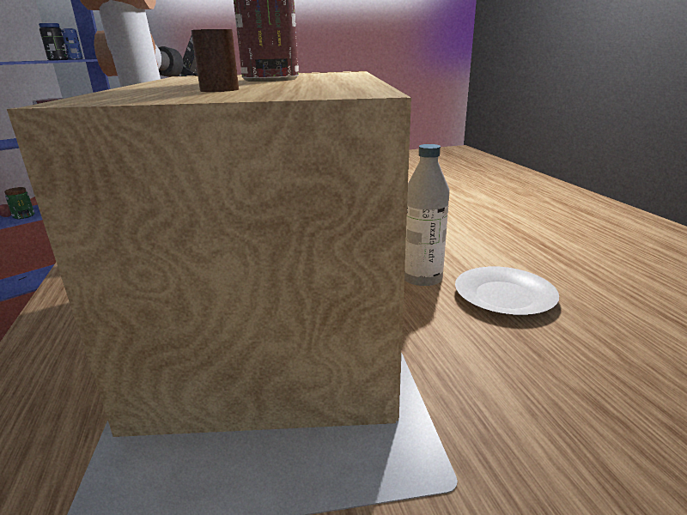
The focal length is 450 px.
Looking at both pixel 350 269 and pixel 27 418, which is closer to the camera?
pixel 350 269

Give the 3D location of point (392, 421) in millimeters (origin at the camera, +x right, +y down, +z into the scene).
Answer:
(48, 161, 444)

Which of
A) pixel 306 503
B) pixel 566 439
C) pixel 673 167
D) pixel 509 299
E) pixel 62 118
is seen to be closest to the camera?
pixel 62 118

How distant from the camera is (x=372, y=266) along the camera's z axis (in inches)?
14.61

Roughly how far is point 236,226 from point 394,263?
0.130 m

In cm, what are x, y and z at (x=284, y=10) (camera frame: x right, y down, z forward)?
(-6.3, -26.3, 48.2)

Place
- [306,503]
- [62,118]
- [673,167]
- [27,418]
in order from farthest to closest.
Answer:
[673,167], [27,418], [306,503], [62,118]

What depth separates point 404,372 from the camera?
0.515 m

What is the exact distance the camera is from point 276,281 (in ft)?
1.225

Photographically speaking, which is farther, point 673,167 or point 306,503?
point 673,167

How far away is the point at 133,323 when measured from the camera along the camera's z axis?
0.385m

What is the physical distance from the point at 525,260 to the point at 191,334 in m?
0.587

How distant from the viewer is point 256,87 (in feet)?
1.408

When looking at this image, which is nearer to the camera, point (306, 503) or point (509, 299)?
point (306, 503)

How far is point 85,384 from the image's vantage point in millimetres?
510

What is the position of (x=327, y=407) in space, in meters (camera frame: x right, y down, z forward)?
(-0.015, 0.144, 0.433)

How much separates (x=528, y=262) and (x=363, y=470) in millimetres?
507

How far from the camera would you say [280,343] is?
1.312ft

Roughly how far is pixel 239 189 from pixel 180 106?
0.069 meters

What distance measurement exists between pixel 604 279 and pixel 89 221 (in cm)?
70.4

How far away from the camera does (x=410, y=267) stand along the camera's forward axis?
0.697 meters

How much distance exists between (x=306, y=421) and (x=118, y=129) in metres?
0.303

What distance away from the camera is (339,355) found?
408 mm
